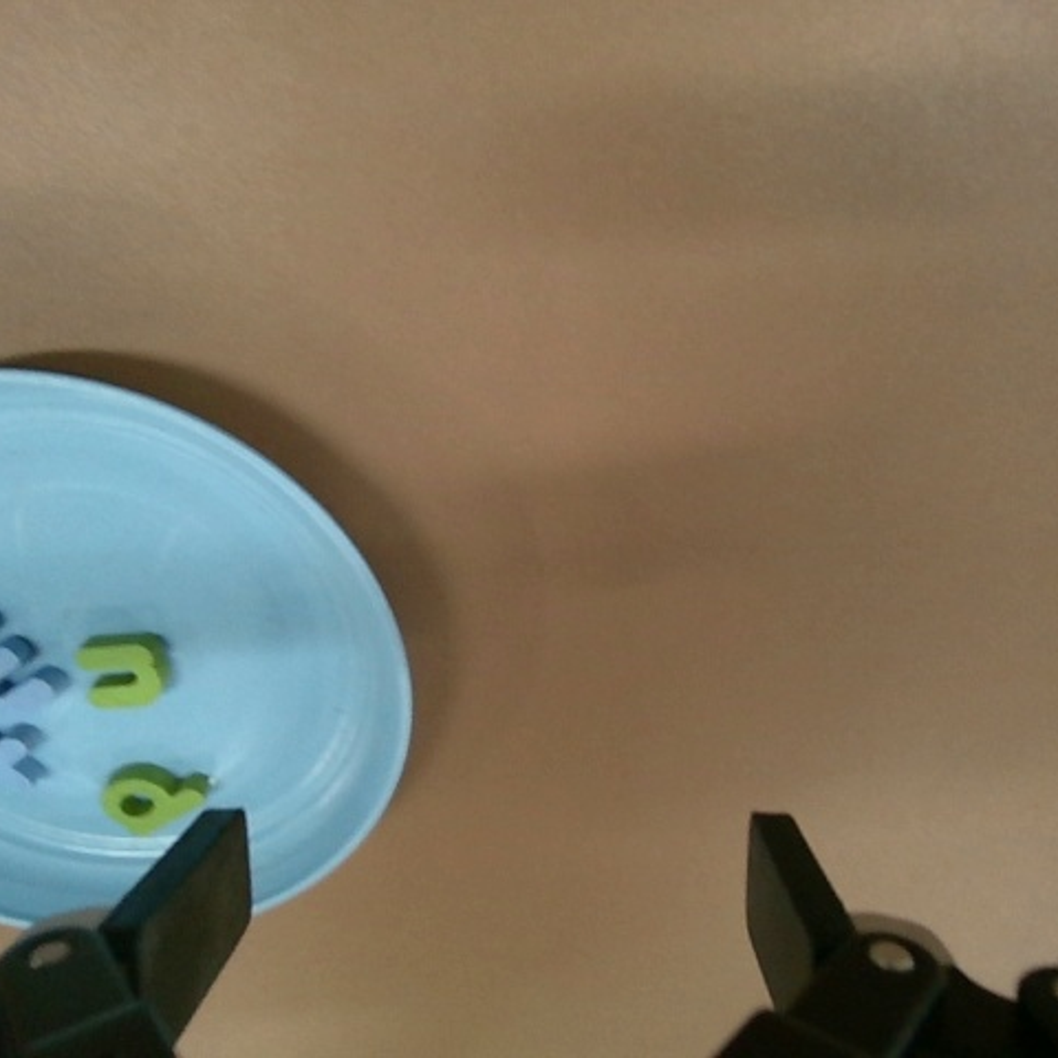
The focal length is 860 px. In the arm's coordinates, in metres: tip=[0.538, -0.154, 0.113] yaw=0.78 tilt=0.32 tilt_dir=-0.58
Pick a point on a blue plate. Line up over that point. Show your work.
Blue plate: at (111, 629)
Spot straight below the gripper: (490, 582)
Gap right in the image: about -0.120 m
Gap up in the image: about -0.008 m
Image right, in the arm's axes = (cos(yaw), sin(yaw)) = (cos(0.78), sin(0.78)) = (0.711, 0.703)
Image up, in the arm's axes = (-sin(yaw), cos(yaw)) = (-0.703, 0.711)
Move = gap right * image right + gap up * image up = -0.120 * (0.711, 0.703) + (-0.008) * (-0.703, 0.711) = (-0.080, -0.090) m
New position = tip + move = (0.538, -0.154) + (-0.080, -0.090) = (0.458, -0.244) m
Length of the move = sqrt((-0.080)^2 + (-0.090)^2) = 0.120 m
Lined up already (within 0.02 m)? 0.120 >= 0.02, so no
